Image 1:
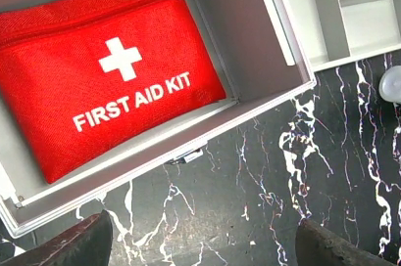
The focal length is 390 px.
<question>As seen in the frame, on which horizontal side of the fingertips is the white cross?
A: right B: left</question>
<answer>B</answer>
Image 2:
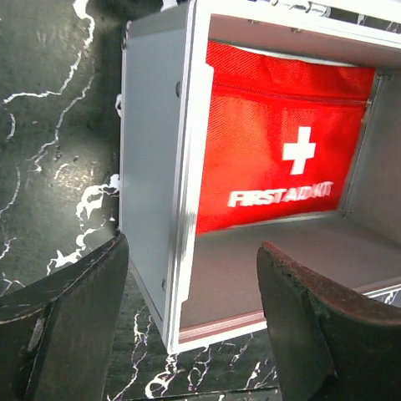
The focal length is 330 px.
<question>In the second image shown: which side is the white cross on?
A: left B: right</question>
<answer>B</answer>
